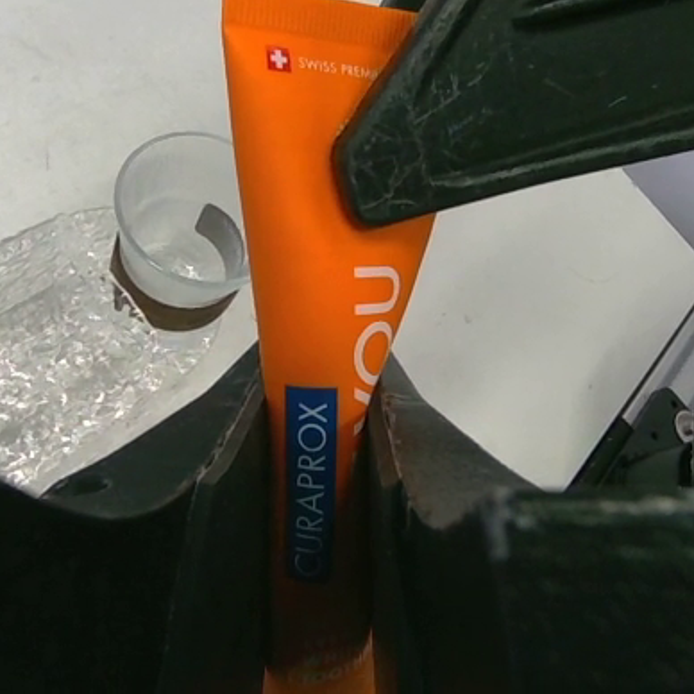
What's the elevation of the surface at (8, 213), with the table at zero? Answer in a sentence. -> Measured up from the table, the surface at (8, 213) is at 0.0 inches.
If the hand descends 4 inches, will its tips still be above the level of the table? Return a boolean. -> True.
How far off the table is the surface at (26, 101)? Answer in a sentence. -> Measured up from the table, the surface at (26, 101) is at 0.0 inches.
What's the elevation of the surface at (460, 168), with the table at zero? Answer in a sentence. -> Relative to the table, the height of the surface at (460, 168) is 12.6 inches.
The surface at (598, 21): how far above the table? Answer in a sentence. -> Relative to the table, the height of the surface at (598, 21) is 13.3 inches.
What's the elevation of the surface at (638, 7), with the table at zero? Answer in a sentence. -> The surface at (638, 7) is 13.4 inches above the table.
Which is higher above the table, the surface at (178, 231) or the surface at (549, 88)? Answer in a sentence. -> Of the surface at (178, 231) and the surface at (549, 88), the surface at (549, 88) is higher.
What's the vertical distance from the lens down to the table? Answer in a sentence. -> The lens's height over the table is 15.3 inches.
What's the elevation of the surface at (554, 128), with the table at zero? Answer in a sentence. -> The surface at (554, 128) is 12.9 inches above the table.
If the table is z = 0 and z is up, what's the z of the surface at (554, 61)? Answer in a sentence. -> Measured up from the table, the surface at (554, 61) is at 13.1 inches.
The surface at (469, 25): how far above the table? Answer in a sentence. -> Relative to the table, the height of the surface at (469, 25) is 13.0 inches.
